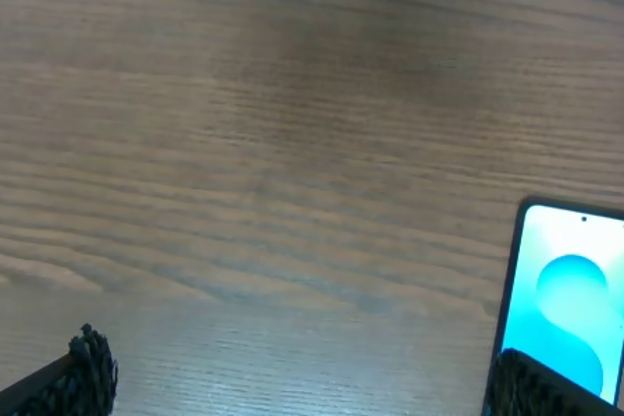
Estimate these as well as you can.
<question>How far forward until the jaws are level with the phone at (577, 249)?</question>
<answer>0.168m.</answer>
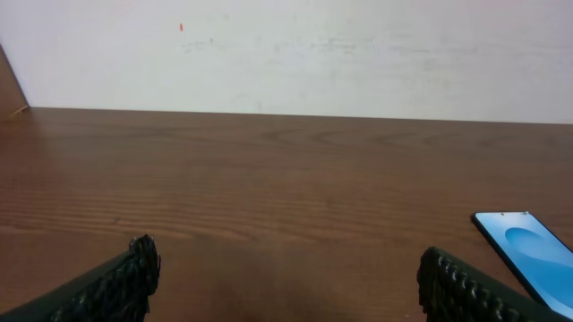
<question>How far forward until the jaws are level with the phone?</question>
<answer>0.157m.</answer>
